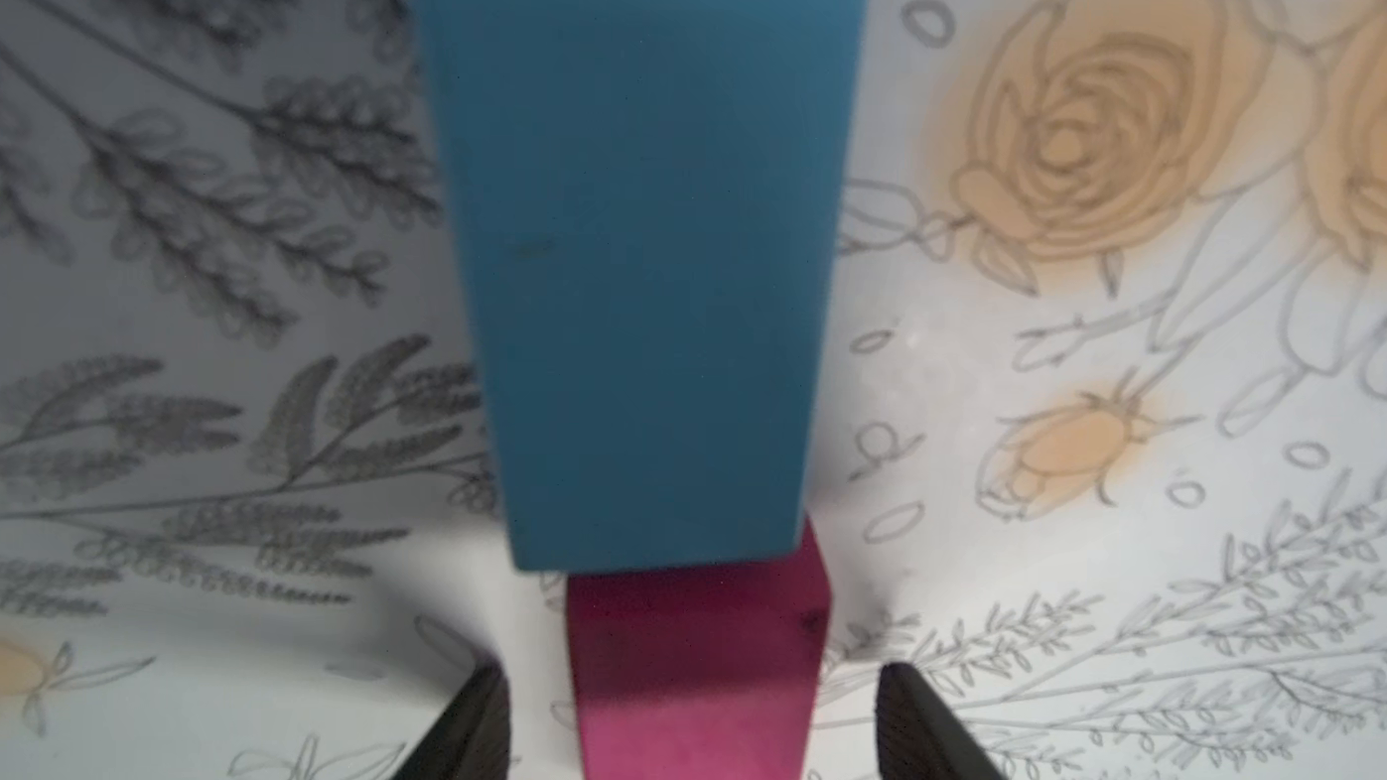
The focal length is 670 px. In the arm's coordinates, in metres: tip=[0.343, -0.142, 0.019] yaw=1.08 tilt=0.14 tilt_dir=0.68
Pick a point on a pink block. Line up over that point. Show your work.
Pink block: at (697, 648)
Going straight down, the gripper lands at: (684, 693)
Offset right in the image ≈ 0.001 m
Offset up in the image ≈ 0.029 m
Image right, in the arm's axes = (cos(yaw), sin(yaw)) = (cos(1.08), sin(1.08)) = (0.471, 0.882)
Image up, in the arm's axes = (-sin(yaw), cos(yaw)) = (-0.882, 0.471)
Move = offset right × image right + offset up × image up = 0.001 × (0.471, 0.882) + 0.029 × (-0.882, 0.471) = (-0.025, 0.015) m
New position = tip + move = (0.343, -0.142) + (-0.025, 0.015) = (0.318, -0.127) m
Length of the move = √((-0.025)² + 0.015²) = 0.029 m
Lined up already (within 0.02 m)? 0.029 ≥ 0.02, so no
